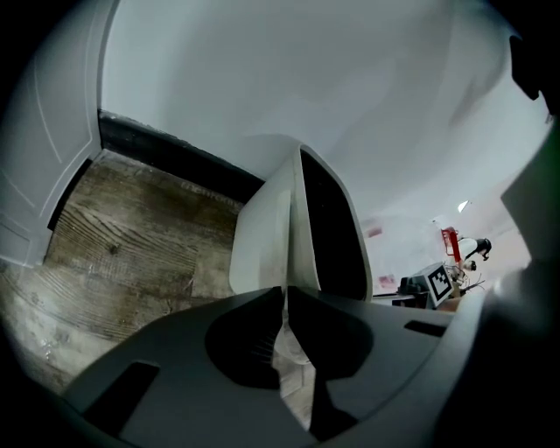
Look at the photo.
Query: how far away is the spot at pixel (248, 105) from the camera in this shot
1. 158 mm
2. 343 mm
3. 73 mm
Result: 1.
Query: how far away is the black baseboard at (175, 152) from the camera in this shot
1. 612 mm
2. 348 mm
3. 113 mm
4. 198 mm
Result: 4.
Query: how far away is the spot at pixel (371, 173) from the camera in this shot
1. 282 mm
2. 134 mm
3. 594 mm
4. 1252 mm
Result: 1.
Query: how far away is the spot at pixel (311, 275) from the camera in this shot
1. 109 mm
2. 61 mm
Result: 1.
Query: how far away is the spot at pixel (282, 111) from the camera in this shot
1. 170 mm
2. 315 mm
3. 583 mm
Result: 1.
